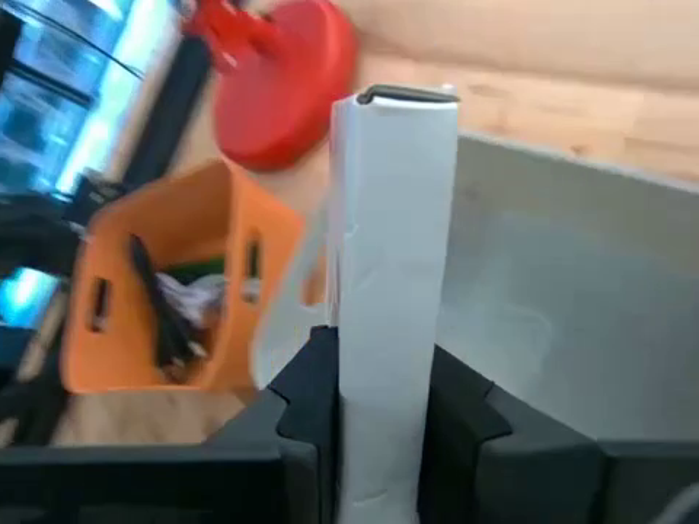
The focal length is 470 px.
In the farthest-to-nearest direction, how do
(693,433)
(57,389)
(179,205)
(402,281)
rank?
1. (57,389)
2. (179,205)
3. (693,433)
4. (402,281)

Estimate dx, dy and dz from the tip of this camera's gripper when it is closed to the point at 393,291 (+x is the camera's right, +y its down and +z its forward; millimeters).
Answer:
(1, -15, -42)

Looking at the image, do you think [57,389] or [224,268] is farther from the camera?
[57,389]

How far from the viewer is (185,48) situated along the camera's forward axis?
50.0 centimetres

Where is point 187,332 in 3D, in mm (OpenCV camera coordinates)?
(-125, 54, 356)

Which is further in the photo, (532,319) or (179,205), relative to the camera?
(179,205)

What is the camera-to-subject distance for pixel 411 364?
0.07 meters

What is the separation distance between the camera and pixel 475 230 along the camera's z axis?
0.25m

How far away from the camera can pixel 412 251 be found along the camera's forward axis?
2.60 inches

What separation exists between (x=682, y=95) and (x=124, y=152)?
52.9cm

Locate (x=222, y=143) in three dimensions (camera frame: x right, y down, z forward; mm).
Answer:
(-106, -98, 385)

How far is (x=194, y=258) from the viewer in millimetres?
386

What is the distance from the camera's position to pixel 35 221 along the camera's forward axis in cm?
44.5

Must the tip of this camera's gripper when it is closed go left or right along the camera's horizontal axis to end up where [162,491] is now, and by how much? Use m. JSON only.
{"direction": "left", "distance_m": 0.019}

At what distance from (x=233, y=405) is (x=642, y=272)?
267 mm

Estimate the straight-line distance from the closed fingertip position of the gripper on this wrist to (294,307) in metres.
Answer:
0.12

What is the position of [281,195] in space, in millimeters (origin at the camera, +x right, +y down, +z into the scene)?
(-52, -51, 361)

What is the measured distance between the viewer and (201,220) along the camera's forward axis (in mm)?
359

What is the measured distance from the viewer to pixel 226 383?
0.26m

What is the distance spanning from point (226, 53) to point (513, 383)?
295 mm

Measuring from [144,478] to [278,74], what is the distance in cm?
36.3

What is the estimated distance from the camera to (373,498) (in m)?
0.08

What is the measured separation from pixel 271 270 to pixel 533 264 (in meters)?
0.14

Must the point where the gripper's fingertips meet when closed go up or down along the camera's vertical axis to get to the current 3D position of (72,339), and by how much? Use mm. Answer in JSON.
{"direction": "down", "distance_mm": 42}

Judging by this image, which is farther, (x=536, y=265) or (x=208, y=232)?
(x=208, y=232)

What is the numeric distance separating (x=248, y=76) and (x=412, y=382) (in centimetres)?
36.7

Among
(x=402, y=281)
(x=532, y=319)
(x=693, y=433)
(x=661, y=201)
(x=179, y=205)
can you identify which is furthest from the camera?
(x=179, y=205)
